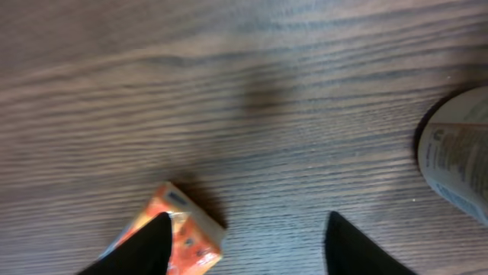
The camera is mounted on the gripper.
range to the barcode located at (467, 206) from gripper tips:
0.10 m
